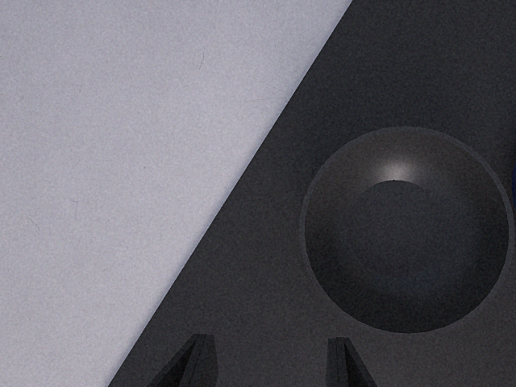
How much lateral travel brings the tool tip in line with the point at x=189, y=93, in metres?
left: 0.071
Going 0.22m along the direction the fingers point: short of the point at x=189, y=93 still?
no
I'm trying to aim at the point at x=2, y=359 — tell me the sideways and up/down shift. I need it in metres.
left: 0.197, then down: 0.121
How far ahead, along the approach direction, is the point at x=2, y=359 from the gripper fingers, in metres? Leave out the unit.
0.097
